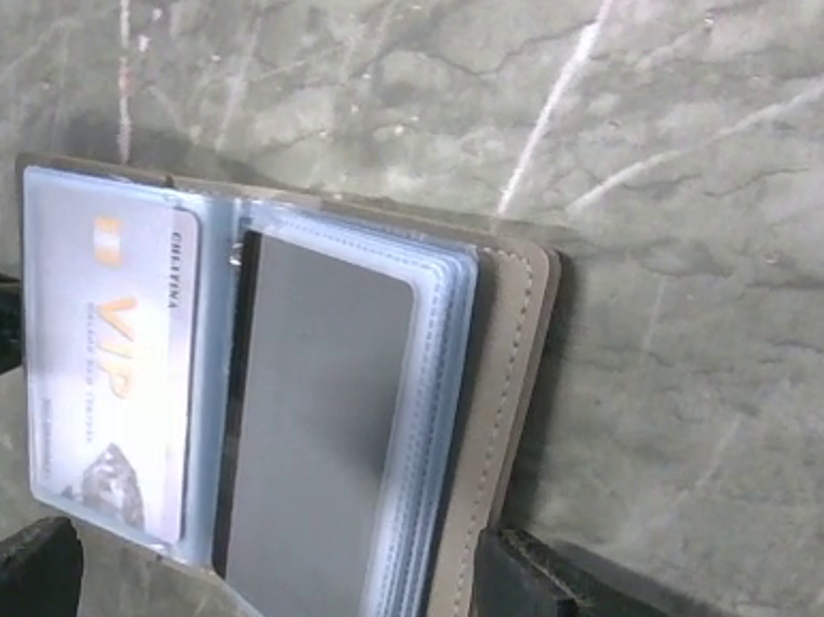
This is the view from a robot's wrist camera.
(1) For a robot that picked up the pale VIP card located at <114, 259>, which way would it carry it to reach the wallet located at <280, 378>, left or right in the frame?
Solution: Right
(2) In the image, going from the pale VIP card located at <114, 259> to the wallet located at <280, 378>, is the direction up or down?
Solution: Down
